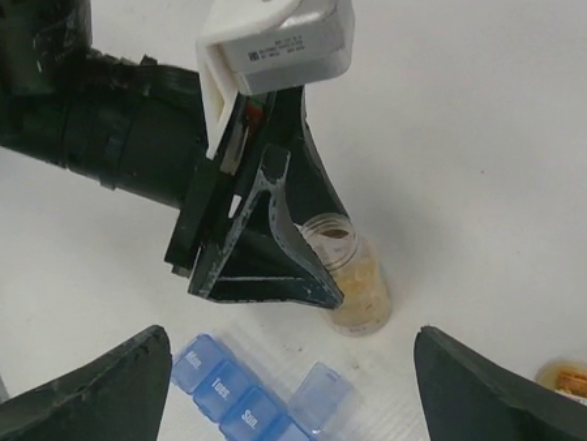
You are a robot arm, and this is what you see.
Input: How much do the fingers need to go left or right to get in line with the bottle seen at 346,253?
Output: 2.8 cm right to line up with the bottle seen at 346,253.
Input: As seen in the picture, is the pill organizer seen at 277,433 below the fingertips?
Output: Yes.
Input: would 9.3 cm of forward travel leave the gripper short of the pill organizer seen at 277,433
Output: no
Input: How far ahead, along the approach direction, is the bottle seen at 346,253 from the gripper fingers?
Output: 10.8 cm forward.
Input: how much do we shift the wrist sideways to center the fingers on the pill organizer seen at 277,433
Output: Best guess: 1.2 cm left.
